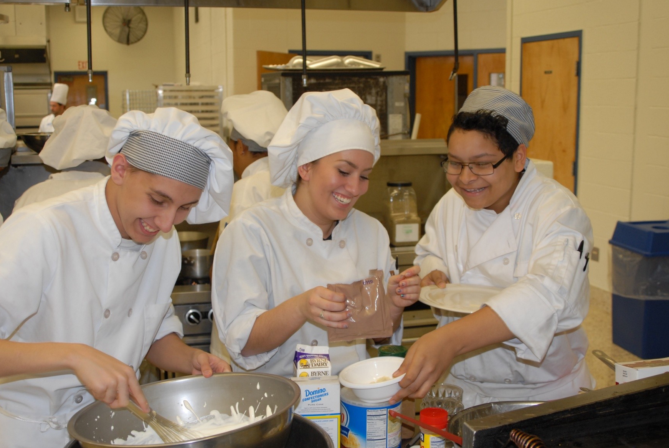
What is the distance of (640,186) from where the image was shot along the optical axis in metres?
4.65

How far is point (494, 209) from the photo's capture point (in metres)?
1.92

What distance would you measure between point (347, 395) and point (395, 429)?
0.12 metres

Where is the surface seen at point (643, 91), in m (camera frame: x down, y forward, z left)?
(-1.01, 4.57, -2.35)

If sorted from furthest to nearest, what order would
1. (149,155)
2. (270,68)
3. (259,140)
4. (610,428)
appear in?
(270,68)
(259,140)
(149,155)
(610,428)

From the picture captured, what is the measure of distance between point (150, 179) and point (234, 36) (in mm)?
5990

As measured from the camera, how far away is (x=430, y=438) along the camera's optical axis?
121cm

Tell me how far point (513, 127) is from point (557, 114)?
4.51 metres

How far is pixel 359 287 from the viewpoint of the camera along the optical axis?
1.46 m

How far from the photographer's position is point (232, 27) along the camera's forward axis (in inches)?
273

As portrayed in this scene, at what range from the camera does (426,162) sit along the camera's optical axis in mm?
3461

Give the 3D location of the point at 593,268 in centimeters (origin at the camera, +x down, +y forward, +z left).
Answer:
(39, 527, -227)

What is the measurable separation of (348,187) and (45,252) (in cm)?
81

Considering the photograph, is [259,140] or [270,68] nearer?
[259,140]

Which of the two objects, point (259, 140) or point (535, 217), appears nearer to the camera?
point (535, 217)

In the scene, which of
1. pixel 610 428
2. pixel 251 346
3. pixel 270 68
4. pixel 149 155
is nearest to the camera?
pixel 610 428

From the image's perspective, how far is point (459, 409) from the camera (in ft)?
4.52

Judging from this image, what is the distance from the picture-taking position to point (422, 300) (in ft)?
5.43

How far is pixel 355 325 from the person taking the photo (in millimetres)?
1449

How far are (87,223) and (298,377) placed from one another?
621 millimetres

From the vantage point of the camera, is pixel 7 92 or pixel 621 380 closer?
pixel 621 380

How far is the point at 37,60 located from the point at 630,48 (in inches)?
263

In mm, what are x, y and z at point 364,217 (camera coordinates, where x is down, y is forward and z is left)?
(-22, 1995, -98)
